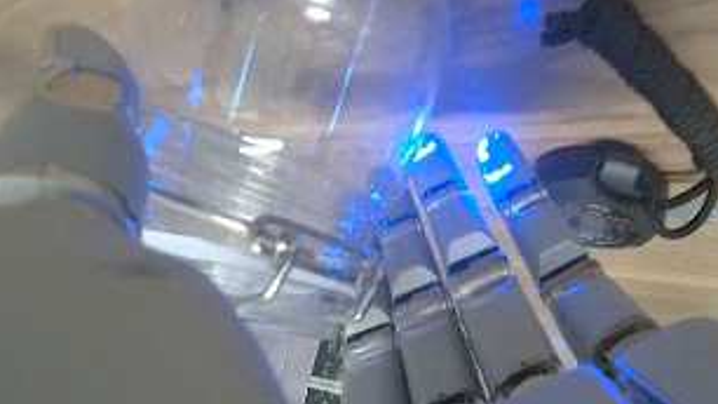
Q: In the actual world, point (658, 189) is how far from point (519, 123) (centimetres)? Tell me briefly.
A: Straight-line distance, point (658, 189) to point (519, 123): 6.0 cm.
Q: Point (587, 125) is how far from point (658, 193) (centimetres)? Tell me briefly.
A: distance from point (658, 193) to point (587, 125) is roughly 3.9 cm
Q: does point (569, 27) sit closer to the lens than point (587, 125) does
Write 1 for yes and 0 for no.
A: 1
Q: how far away is point (554, 17) from point (569, 27)
Report lengths in centimetres. Tell me briefly.
A: Going straight from point (569, 27) to point (554, 17) covers 0.4 cm.
Q: closer one? point (554, 17) / point (658, 193)
Tell me briefly.
A: Between point (554, 17) and point (658, 193), the one more in the foreground is point (554, 17).
Q: How far off is point (658, 189) from whoever took this picture (centimetres)? Tell me briefly.
A: In camera coordinates, point (658, 189) has a depth of 19.5 cm.
